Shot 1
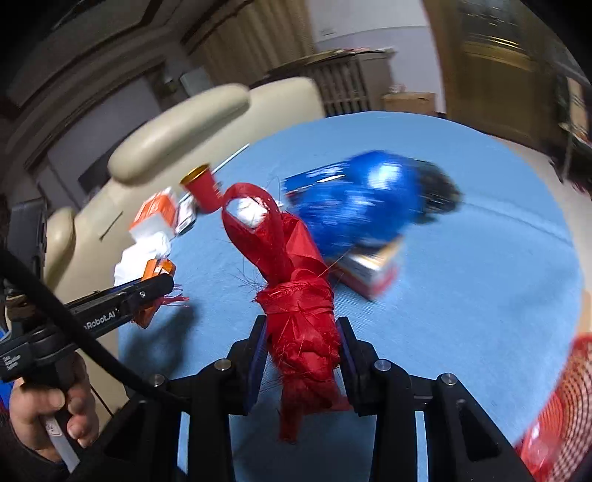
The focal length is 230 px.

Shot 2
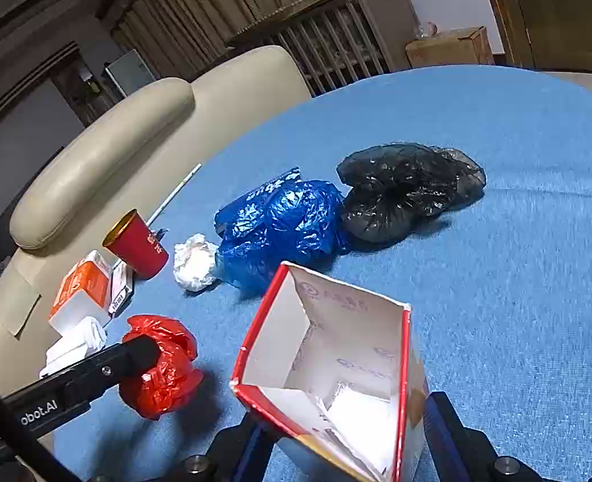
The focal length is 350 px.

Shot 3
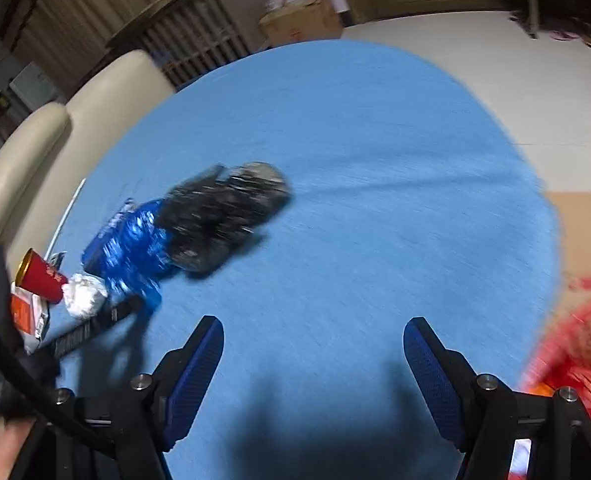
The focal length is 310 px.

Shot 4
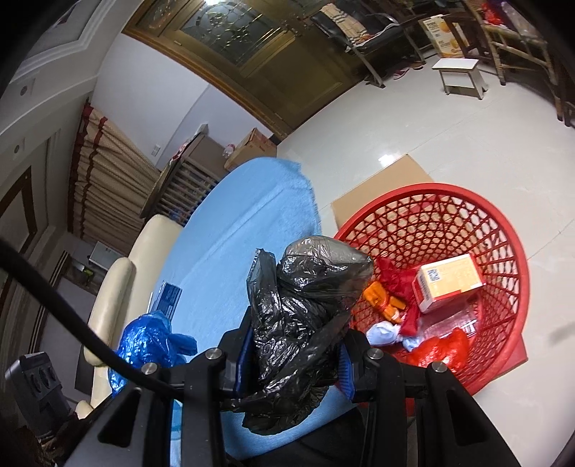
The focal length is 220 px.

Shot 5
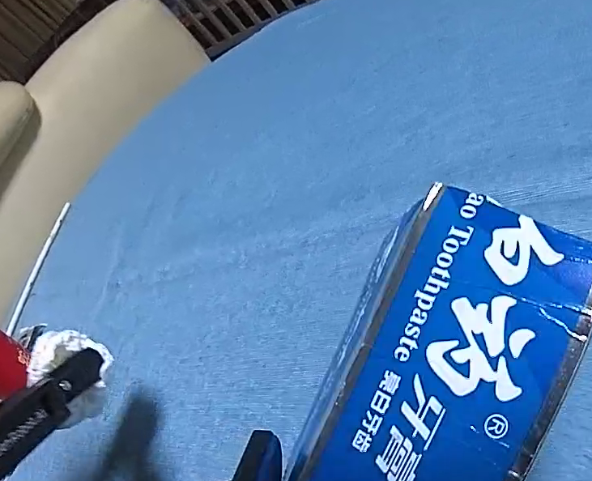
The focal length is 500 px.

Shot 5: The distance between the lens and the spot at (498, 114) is 28.6 centimeters.
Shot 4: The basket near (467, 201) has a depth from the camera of 17.0 centimeters.
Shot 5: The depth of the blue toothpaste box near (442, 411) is 7.8 centimeters.
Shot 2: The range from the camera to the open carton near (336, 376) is 13.7 centimeters.
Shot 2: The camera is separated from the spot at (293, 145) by 55.8 centimeters.
